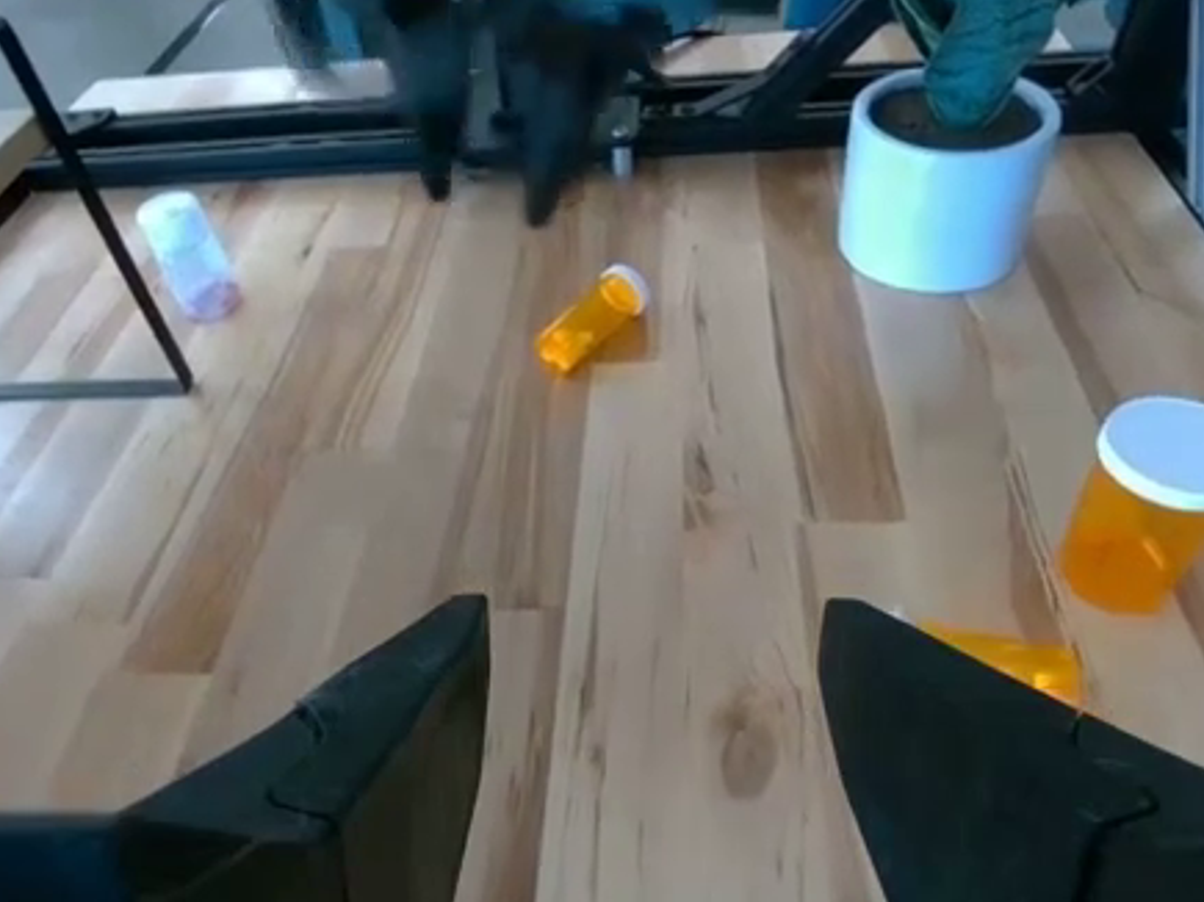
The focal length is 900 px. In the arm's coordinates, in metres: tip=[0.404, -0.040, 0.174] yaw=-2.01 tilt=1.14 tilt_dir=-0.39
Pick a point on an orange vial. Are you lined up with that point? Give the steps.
Orange vial: pixel (618, 300)
Going straight down, the gripper lands: below the image
Gap right in the image ≈ -0.014 m
Gap up in the image ≈ 0.321 m
Image right, in the arm's axes = (cos(yaw), sin(yaw)) = (cos(-2.01), sin(-2.01)) = (-0.425, -0.905)
Image up, in the arm's axes = (-sin(yaw), cos(yaw)) = (0.905, -0.425)
Move = gap right × image right + gap up × image up = -0.014 × (-0.425, -0.905) + 0.321 × (0.905, -0.425) = (0.296, -0.124) m
New position = tip + move = (0.404, -0.040) + (0.296, -0.124) = (0.700, -0.164) m
Distance to move = √(0.296² + (-0.124)²) = 0.321 m
Lined up (within 0.02 m)? 0.321 ≥ 0.02, so no
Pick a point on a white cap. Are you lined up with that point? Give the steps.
White cap: pixel (1183, 455)
Going straight down, the gripper lands: below the image
Gap right in the image ≈ 0.167 m
Gap up in the image ≈ 0.144 m
Image right, in the arm's axes = (cos(yaw), sin(yaw)) = (cos(-2.01), sin(-2.01)) = (-0.425, -0.905)
Image up, in the arm's axes = (-sin(yaw), cos(yaw)) = (0.905, -0.425)
Move = gap right × image right + gap up × image up = 0.167 × (-0.425, -0.905) + 0.144 × (0.905, -0.425) = (0.059, -0.212) m
New position = tip + move = (0.404, -0.040) + (0.059, -0.212) = (0.463, -0.252) m
Distance to move = √(0.059² + (-0.212)²) = 0.220 m
Lined up (within 0.02 m)? 0.220 ≥ 0.02, so no
